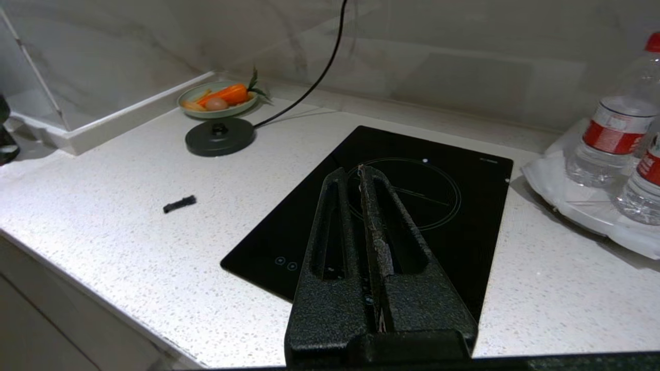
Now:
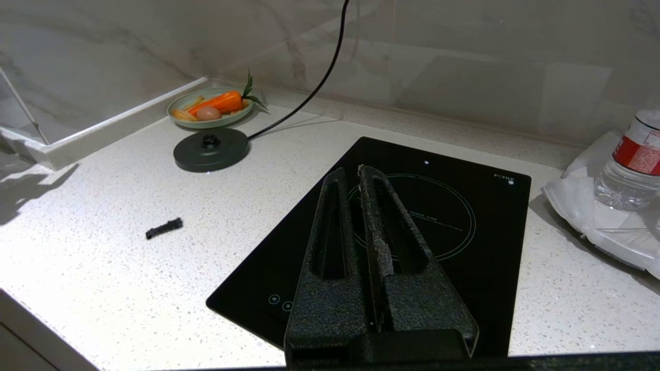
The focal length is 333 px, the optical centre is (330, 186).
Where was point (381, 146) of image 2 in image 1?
[377, 134]
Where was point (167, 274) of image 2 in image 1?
[184, 242]
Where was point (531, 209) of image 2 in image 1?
[511, 188]
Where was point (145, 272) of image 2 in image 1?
[164, 240]
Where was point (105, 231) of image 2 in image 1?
[126, 207]
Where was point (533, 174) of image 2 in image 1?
[515, 157]
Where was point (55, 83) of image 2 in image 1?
[78, 74]
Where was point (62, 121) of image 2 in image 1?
[82, 109]
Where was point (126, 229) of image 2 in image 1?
[144, 205]
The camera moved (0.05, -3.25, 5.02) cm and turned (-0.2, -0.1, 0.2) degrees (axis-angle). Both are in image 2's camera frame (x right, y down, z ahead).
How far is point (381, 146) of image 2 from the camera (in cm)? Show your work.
Match in image 1: (377, 134)
Lens distortion: small
With the camera's turn undone = (377, 134) rotated by (0.2, 0.1, -0.2) degrees = (377, 133)
Disparity in y = 133 - 146 = -13 px
Pixels from centre = 133 - 186 = -53 px
Depth = (focal length * move down - pixels from centre * move ahead) / disparity = (333 * (-3.25) - (-53) * 5.02) / (-13) = (-1082.25 - (-266.06)) / (-13) = -816.19 / (-13) = 62.8 cm
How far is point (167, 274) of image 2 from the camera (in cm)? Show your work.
Match in image 1: (184, 242)
Lens distortion: small
With the camera's turn undone = (184, 242) rotated by (0.2, 0.1, -0.2) degrees = (185, 241)
Disparity in y = 241 - 274 = -33 px
Pixels from centre = 241 - 186 = 55 px
Depth = (focal length * move down - pixels from centre * move ahead) / disparity = (333 * (-3.25) - 55 * 5.02) / (-33) = (-1082.25 - 276.1) / (-33) = -1358.35 / (-33) = 41.2 cm
